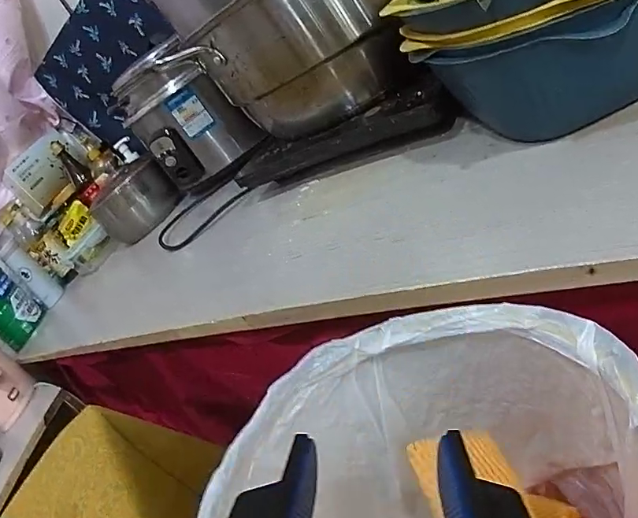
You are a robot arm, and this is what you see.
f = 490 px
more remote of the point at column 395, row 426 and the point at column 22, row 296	The point at column 22, row 296
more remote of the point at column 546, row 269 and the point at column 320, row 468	The point at column 320, row 468
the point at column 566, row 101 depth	12.7 inches
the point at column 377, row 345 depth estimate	11.9 inches
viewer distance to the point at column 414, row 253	13.3 inches
